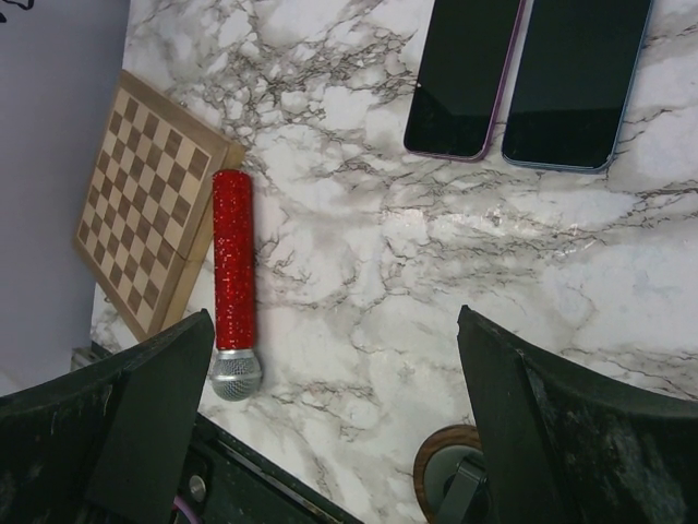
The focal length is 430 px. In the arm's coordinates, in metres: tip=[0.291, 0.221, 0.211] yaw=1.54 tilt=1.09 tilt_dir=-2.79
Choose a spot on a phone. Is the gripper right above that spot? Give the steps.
Phone: at (471, 35)
Where the gripper would land: (506, 310)
Offset right in the image ≈ -0.009 m
Offset up in the image ≈ 0.203 m
Image right, in the arm's axes = (cos(yaw), sin(yaw)) = (cos(1.54), sin(1.54)) = (0.031, 1.000)
Image up, in the arm's axes = (-sin(yaw), cos(yaw)) = (-1.000, 0.031)
Move = offset right × image right + offset up × image up = -0.009 × (0.031, 1.000) + 0.203 × (-1.000, 0.031) = (-0.203, -0.003) m
Target = tip + move = (0.291, 0.221) + (-0.203, -0.003) = (0.088, 0.218) m
Length of the move = √((-0.203)² + (-0.003)²) = 0.203 m
Lined up (within 0.02 m)? 0.203 ≥ 0.02, so no
